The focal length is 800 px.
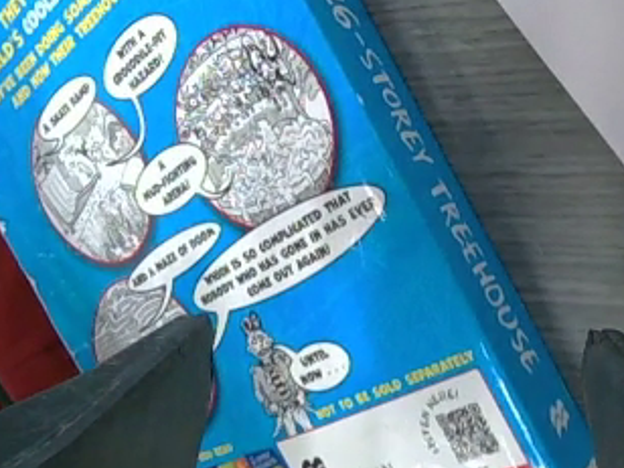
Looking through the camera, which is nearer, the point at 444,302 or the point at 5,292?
the point at 444,302

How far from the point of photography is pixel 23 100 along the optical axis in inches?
8.90

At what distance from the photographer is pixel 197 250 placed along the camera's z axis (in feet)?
0.667

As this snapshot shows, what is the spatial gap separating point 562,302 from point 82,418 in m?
0.111

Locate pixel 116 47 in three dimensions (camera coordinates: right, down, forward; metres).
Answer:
(-0.047, -0.045, 0.200)

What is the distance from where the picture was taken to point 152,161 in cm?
20.4

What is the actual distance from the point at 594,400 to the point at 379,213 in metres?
0.059

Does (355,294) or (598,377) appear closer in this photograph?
(598,377)

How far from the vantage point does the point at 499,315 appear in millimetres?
167

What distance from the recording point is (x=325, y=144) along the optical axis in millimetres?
171

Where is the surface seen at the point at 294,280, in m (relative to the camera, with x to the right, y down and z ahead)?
(-0.004, 0.011, 0.187)

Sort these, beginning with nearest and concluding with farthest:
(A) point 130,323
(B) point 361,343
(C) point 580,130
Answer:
(C) point 580,130
(B) point 361,343
(A) point 130,323

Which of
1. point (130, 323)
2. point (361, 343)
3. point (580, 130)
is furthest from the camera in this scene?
point (130, 323)

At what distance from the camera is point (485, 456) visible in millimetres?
169

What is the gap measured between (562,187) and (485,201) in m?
0.019

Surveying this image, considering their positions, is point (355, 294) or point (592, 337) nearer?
point (592, 337)

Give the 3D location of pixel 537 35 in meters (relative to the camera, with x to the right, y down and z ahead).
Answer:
(0.044, -0.039, 0.152)

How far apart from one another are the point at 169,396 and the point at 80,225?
0.112 m

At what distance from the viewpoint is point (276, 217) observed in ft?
0.606

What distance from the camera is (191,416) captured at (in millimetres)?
138

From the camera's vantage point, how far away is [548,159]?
0.537 feet

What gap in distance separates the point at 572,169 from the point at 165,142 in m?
0.098

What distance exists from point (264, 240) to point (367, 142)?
0.127 ft
